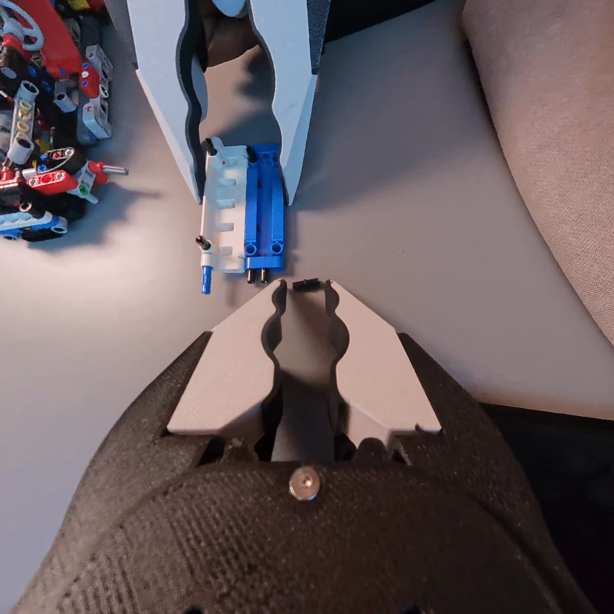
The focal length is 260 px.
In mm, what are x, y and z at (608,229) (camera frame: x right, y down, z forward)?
(152, -39, 130)

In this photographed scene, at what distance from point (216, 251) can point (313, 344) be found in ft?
0.264

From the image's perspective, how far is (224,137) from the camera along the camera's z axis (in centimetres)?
18.5

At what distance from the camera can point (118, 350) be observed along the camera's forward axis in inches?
6.09

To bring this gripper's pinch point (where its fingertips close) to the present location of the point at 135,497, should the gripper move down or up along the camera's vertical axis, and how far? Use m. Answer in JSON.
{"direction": "down", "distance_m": 0.052}

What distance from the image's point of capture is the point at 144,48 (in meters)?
0.118

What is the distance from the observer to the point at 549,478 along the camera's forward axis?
0.365 feet

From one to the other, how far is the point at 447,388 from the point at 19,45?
27.9cm

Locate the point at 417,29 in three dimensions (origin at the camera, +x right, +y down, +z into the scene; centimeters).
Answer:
(8.4, -21.2, 19.7)

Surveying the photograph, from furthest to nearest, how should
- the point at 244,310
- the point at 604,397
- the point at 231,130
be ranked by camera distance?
the point at 231,130
the point at 604,397
the point at 244,310

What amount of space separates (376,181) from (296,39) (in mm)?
83

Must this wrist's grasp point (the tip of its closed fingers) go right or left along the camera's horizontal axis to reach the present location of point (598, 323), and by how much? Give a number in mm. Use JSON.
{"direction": "right", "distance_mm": 162}

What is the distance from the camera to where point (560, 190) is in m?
0.143

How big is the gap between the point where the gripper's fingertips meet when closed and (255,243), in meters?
0.041

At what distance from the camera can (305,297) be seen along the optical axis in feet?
0.513

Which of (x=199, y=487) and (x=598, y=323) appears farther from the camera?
(x=598, y=323)

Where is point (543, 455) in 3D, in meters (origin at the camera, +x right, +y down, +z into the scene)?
(0.105, 0.066, 0.114)

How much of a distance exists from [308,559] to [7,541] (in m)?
0.201

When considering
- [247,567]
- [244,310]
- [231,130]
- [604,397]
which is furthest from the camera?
[231,130]

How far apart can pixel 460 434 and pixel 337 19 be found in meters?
0.276

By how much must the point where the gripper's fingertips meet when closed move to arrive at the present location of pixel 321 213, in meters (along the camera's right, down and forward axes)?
(0.010, -0.047, 0.016)

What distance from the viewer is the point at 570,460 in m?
0.113

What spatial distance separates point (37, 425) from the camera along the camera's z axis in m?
0.147

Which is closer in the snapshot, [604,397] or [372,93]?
[604,397]

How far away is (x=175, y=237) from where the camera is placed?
170mm

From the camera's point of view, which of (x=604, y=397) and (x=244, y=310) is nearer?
(x=244, y=310)

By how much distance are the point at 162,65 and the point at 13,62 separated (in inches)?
3.92
